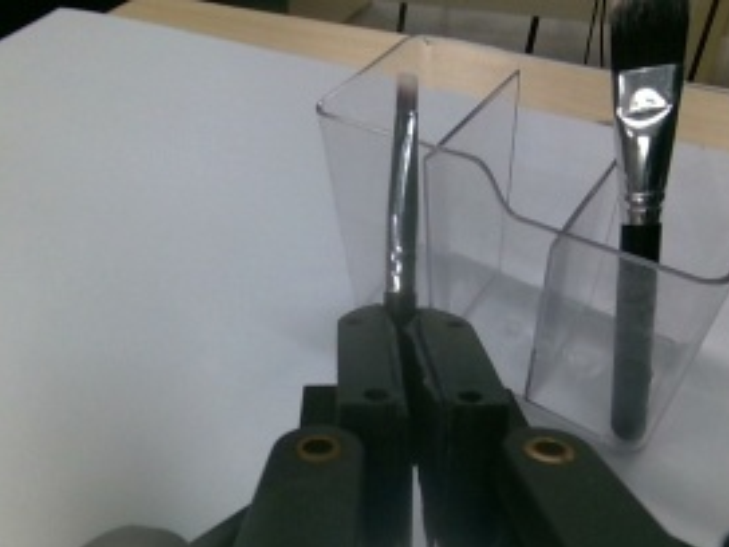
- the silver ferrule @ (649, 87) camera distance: 17 cm
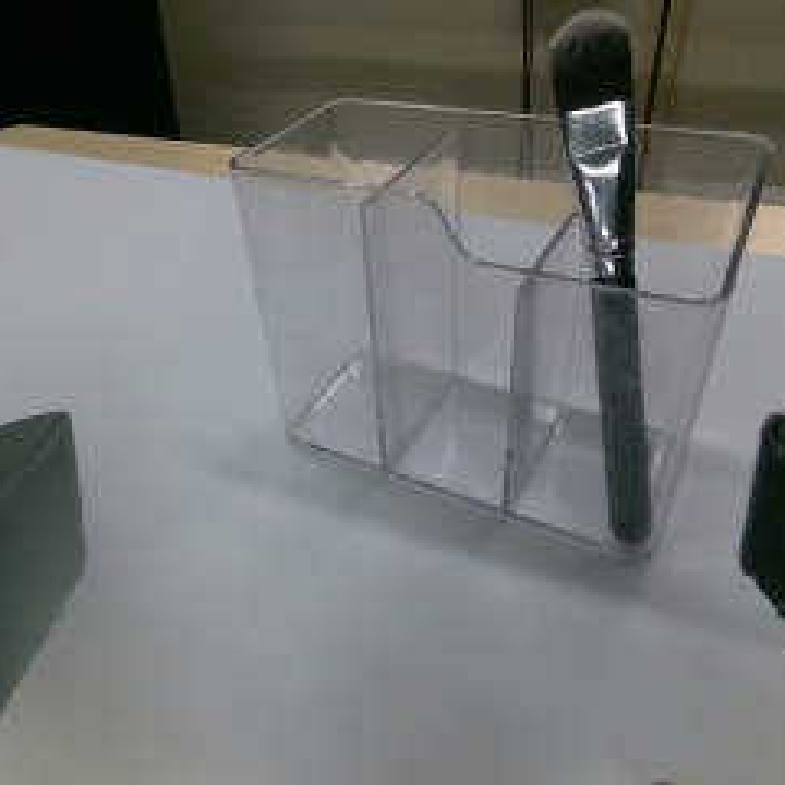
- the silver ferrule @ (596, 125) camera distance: 19 cm
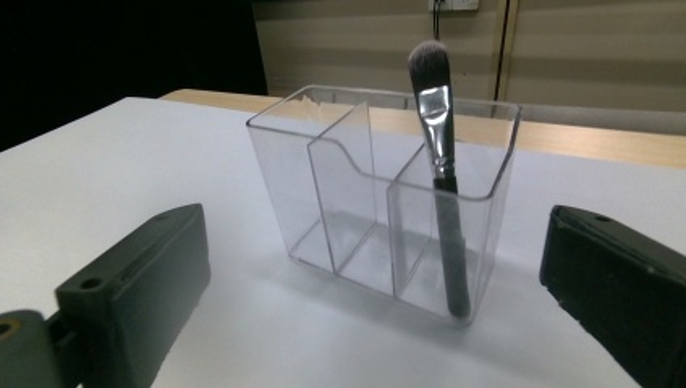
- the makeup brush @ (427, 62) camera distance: 17 cm
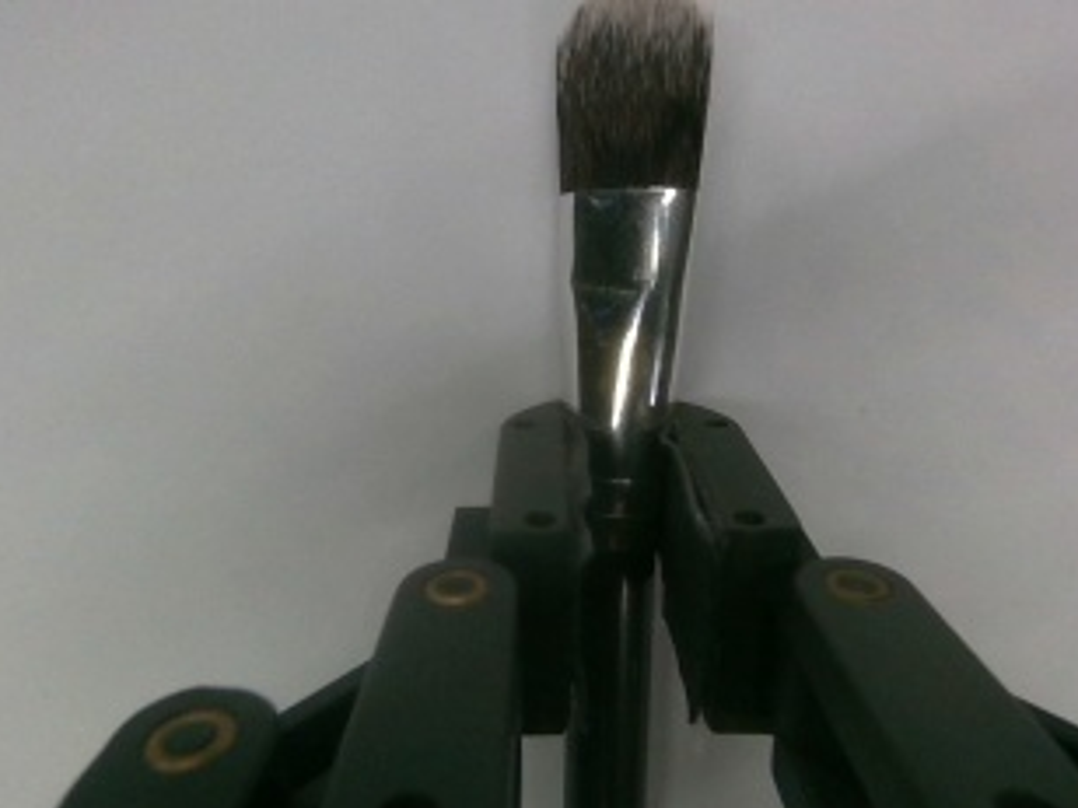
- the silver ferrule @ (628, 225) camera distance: 8 cm
